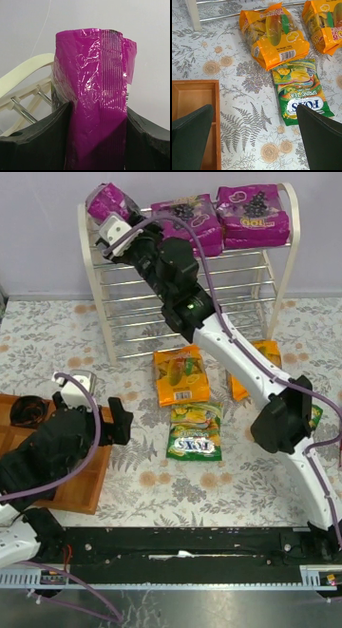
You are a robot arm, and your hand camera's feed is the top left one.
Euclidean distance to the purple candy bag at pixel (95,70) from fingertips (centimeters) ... 4.5
